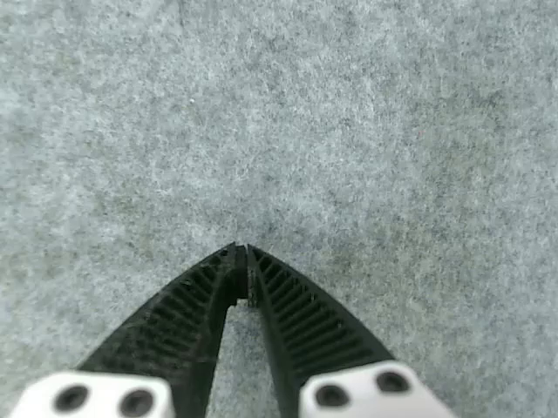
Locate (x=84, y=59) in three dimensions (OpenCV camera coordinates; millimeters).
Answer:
(-69, -52, 144)

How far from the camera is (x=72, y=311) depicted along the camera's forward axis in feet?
0.48

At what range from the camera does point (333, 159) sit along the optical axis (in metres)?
0.15

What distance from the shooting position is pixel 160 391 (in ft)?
0.23

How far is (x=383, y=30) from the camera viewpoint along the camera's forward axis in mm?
152

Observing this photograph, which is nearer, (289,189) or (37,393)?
(37,393)

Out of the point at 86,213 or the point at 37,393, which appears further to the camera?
the point at 86,213

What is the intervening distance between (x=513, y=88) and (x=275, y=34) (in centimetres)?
9.3

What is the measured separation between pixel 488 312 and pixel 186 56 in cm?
14.7

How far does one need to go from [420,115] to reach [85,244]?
0.442 ft

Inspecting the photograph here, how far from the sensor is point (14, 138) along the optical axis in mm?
142

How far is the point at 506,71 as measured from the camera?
153mm

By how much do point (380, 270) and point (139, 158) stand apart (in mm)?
99

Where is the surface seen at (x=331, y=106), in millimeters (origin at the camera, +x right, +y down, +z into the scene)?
(22, -37, 151)

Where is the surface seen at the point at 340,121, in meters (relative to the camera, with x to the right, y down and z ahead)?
(0.025, -0.032, 0.151)

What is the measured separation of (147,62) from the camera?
0.475 feet

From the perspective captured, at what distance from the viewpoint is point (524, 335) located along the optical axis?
0.15 meters

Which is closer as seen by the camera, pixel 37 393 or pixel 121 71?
pixel 37 393

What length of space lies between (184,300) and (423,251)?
0.09m

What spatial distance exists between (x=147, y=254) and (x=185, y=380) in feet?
0.25

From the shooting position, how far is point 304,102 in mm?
151
